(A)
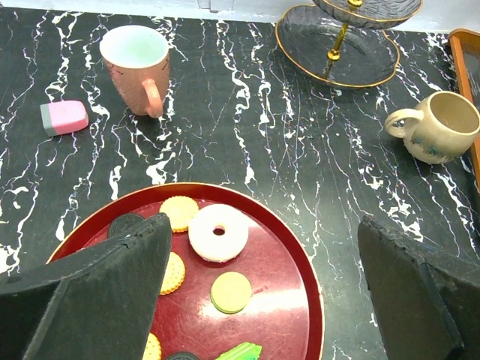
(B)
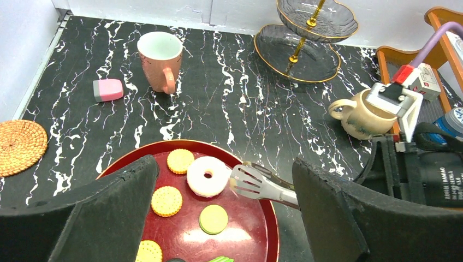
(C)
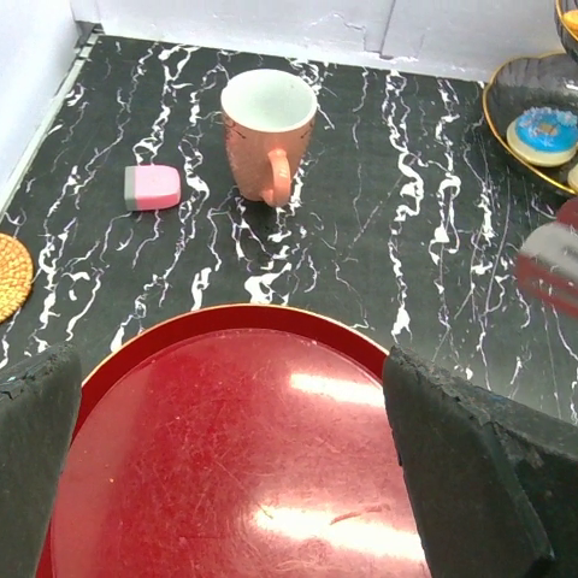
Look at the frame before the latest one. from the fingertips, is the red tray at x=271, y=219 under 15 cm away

No.

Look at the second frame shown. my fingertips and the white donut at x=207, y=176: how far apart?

26.4 cm.

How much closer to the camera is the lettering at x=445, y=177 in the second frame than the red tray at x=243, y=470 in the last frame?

16.4 cm.

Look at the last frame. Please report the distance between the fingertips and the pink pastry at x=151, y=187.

37.5 cm.

